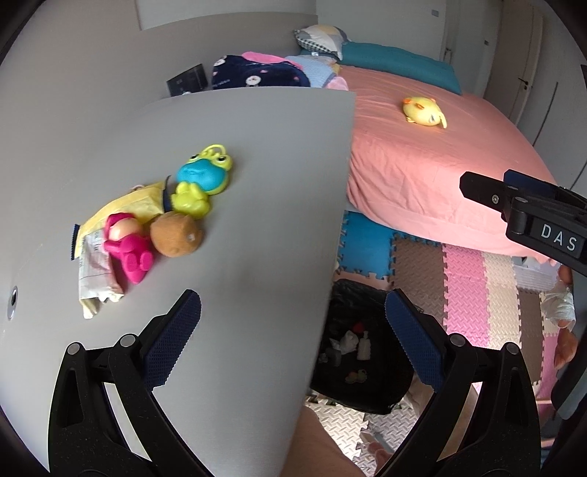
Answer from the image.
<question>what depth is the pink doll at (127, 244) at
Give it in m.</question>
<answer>0.140 m.</answer>
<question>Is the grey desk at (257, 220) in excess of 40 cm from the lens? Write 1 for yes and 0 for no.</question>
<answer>0</answer>
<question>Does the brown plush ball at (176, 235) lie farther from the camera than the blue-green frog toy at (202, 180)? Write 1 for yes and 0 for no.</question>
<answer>0</answer>
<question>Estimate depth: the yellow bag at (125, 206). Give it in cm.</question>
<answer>17.2 cm.</answer>
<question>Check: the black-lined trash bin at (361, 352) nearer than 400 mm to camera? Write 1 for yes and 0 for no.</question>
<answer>0</answer>
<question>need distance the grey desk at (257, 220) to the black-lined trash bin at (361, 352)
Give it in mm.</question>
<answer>750 mm.</answer>
